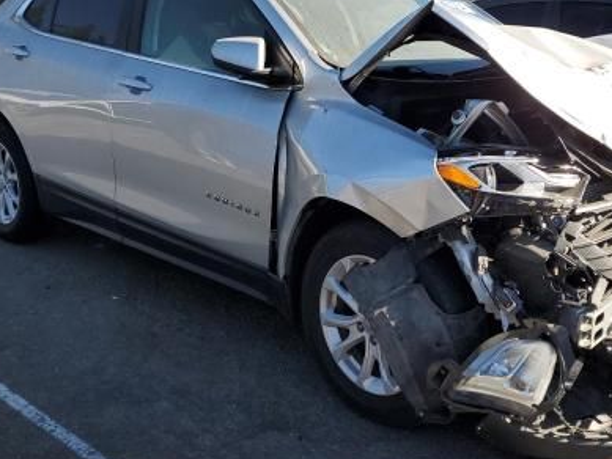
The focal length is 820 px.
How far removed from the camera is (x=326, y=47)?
3727mm

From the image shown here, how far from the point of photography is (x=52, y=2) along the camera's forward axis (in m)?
5.25

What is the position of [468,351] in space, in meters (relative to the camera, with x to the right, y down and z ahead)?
(0.59, 0.44, 2.97)

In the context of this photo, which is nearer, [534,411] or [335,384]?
[534,411]

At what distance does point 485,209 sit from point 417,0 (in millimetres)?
1982

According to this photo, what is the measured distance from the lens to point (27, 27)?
5.35 meters

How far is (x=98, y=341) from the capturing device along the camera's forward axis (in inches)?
168

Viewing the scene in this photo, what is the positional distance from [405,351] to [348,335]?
0.49 metres

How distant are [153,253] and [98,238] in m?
1.50

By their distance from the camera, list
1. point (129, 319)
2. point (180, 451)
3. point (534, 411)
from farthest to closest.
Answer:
1. point (129, 319)
2. point (180, 451)
3. point (534, 411)

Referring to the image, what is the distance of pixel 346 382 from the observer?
342 centimetres

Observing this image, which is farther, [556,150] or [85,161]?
[85,161]

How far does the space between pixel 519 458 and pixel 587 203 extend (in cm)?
102

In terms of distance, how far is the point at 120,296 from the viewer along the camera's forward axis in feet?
15.9

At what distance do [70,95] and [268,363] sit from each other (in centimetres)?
203

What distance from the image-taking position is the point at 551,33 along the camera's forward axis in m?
3.73

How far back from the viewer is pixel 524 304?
290cm

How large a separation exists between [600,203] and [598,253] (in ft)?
0.72

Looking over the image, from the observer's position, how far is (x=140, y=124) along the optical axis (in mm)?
4308

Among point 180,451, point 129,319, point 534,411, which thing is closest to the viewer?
point 534,411

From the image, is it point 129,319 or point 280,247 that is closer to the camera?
point 280,247

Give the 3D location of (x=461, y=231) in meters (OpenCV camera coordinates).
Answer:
(0.56, 0.01, 2.96)

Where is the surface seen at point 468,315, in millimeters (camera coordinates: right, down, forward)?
(591, 312, 2989)
